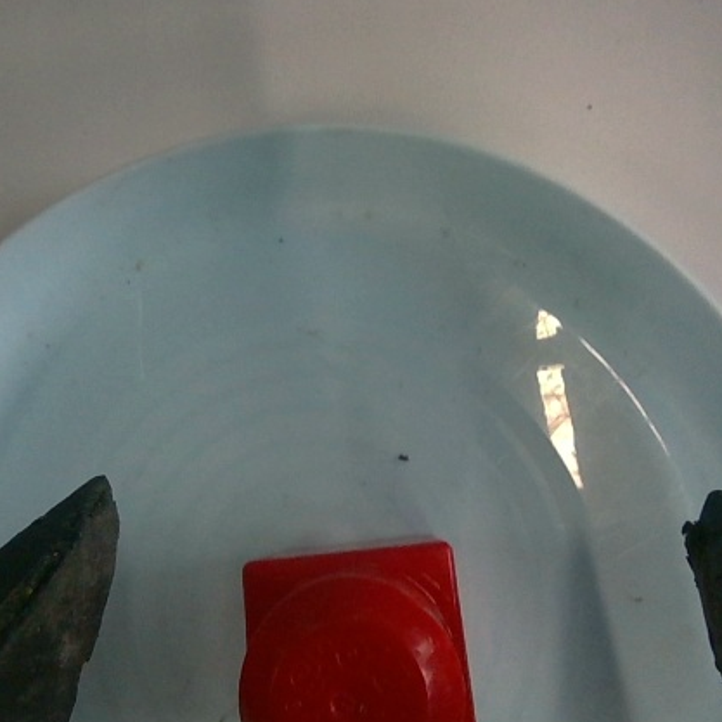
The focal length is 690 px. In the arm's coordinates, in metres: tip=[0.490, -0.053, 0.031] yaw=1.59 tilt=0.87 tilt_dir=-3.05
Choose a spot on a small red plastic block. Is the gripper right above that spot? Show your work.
Small red plastic block: pixel (359, 646)
Spot straight below the gripper: (404, 523)
Offset right in the picture ≈ -0.005 m
Offset up in the picture ≈ -0.018 m
Picture right, in the arm's axes = (cos(yaw), sin(yaw)) = (cos(1.59), sin(1.59)) = (-0.019, 1.000)
Picture up, in the arm's axes = (-sin(yaw), cos(yaw)) = (-1.000, -0.019)
Move = offset right × picture right + offset up × picture up = -0.005 × (-0.019, 1.000) + (-0.018) × (-1.000, -0.019) = (0.018, -0.005) m
Goal = tip + move = (0.490, -0.053) + (0.018, -0.005) = (0.508, -0.058) m
Distance to move = √(0.018² + (-0.005)²) = 0.019 m
Lined up (within 0.02 m)? 0.019 < 0.02, so yes
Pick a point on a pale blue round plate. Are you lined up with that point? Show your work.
Pale blue round plate: pixel (296, 315)
Spot straight below the gripper: (404, 523)
Offset right in the picture ≈ -0.021 m
Offset up in the picture ≈ 0.042 m
Picture right, in the arm's axes = (cos(yaw), sin(yaw)) = (cos(1.59), sin(1.59)) = (-0.019, 1.000)
Picture up, in the arm's axes = (-sin(yaw), cos(yaw)) = (-1.000, -0.019)
Move = offset right × picture right + offset up × picture up = -0.021 × (-0.019, 1.000) + 0.042 × (-1.000, -0.019) = (-0.042, -0.022) m
Goal = tip + move = (0.490, -0.053) + (-0.042, -0.022) = (0.448, -0.075) m
Distance to move = √((-0.042)² + (-0.022)²) = 0.047 m
Lined up (within 0.02 m)? 0.047 ≥ 0.02, so no
